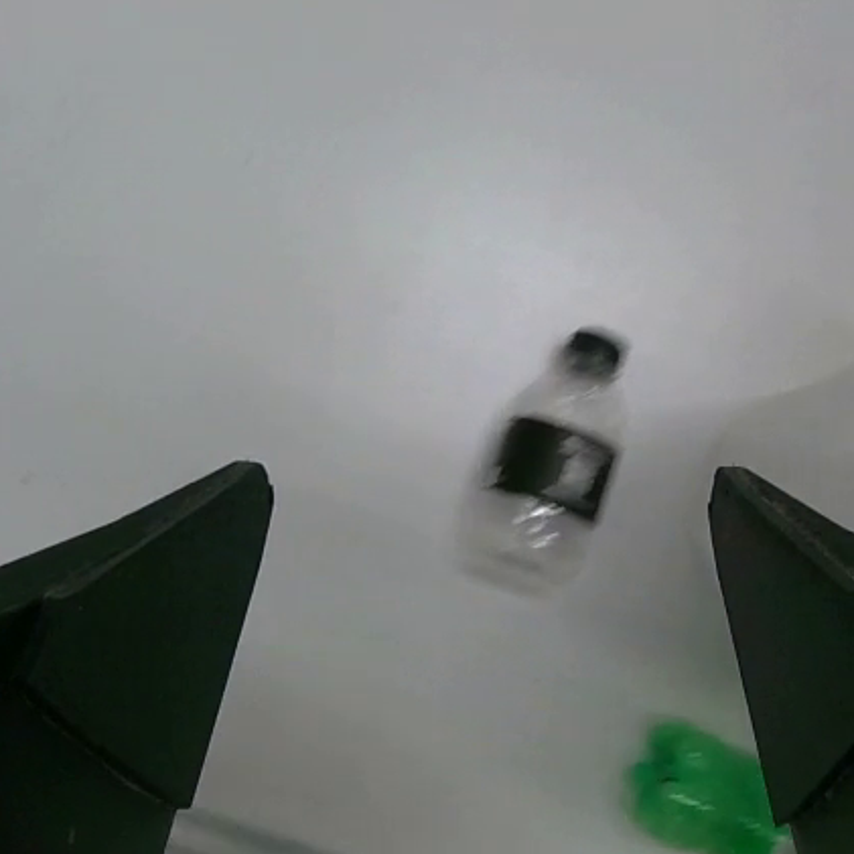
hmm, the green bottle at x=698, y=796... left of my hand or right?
Going by the photo, right.
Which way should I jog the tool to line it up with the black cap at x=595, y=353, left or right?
Should be right.
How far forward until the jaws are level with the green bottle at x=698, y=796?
Roughly 1.9cm.
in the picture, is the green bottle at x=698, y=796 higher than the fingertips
Nope.
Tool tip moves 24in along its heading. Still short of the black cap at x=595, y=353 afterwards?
Nope.
